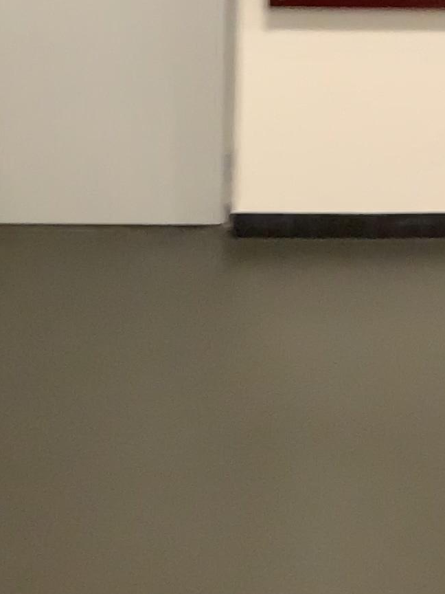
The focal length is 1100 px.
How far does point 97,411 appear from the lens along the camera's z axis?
2.78 metres

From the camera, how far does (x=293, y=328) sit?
128 inches

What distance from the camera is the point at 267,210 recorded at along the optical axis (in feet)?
12.6

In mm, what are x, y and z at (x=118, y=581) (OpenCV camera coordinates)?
(-205, 562, 2167)

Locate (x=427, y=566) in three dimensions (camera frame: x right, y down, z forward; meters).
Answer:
(0.42, 0.55, 2.23)

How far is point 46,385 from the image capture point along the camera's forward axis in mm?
2902

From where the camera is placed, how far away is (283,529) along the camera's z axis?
2332mm

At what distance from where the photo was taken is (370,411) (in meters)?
2.80

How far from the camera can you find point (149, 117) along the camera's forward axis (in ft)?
12.6

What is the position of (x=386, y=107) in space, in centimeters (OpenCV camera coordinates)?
(56, -65, 375)

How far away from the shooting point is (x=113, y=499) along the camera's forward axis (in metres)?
2.43

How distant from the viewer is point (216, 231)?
393 centimetres
